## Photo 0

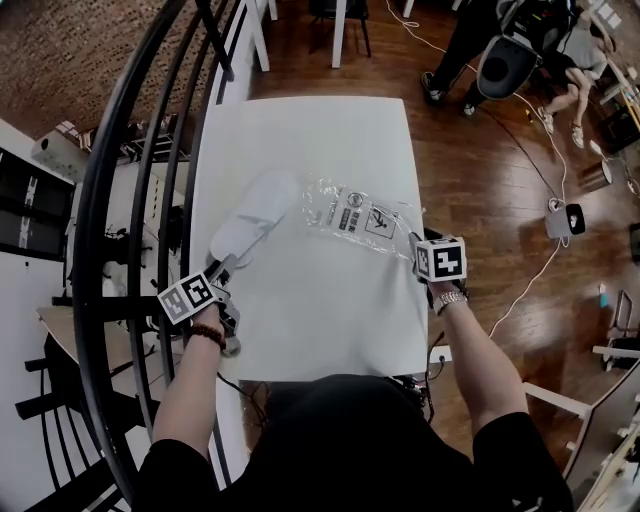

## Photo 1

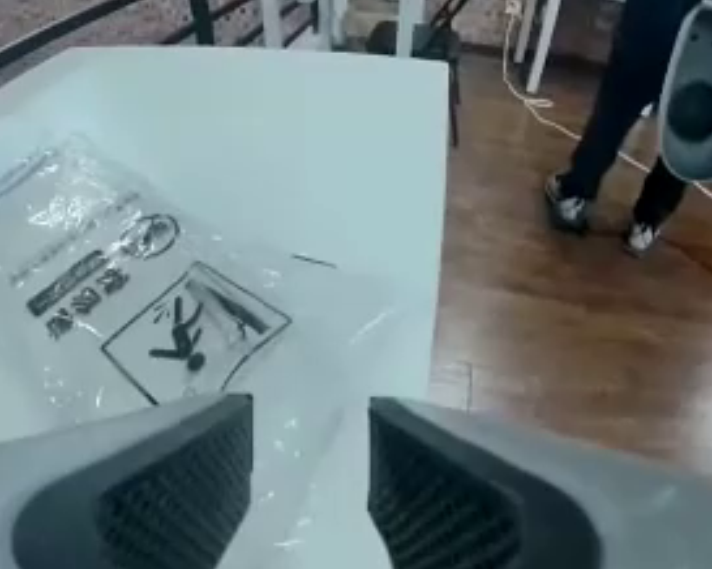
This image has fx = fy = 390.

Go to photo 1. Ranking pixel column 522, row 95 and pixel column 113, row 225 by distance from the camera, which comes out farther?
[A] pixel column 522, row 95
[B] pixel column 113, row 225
A
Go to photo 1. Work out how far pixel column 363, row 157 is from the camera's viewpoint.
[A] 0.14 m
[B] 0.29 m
B
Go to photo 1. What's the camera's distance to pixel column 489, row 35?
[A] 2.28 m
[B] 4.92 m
A
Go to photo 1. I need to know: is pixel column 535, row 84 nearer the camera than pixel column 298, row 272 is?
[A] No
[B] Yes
A
